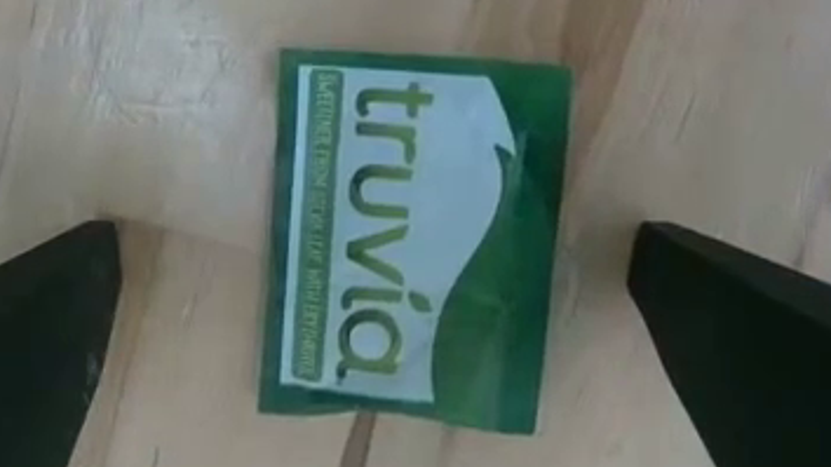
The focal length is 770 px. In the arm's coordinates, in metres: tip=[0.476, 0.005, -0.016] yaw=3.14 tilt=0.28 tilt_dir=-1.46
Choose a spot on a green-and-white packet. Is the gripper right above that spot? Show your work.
Green-and-white packet: at (419, 242)
Going straight down, the gripper lands at: (397, 267)
Error right in the image: about 0.003 m
Error up in the image: about 0.004 m
Image right, in the arm's axes = (cos(yaw), sin(yaw)) = (cos(3.14), sin(3.14)) = (-1.000, 0.002)
Image up, in the arm's axes = (-sin(yaw), cos(yaw)) = (-0.002, -1.000)
Move = error right * image right + error up * image up = 0.003 * (-1.000, 0.002) + 0.004 * (-0.002, -1.000) = (-0.003, -0.004) m
Goal = tip + move = (0.476, 0.005) + (-0.003, -0.004) = (0.473, 0.001) m
Length of the move = sqrt((-0.003)^2 + (-0.004)^2) = 0.005 m
Lined up (within 0.02 m)? 0.005 < 0.02, so yes
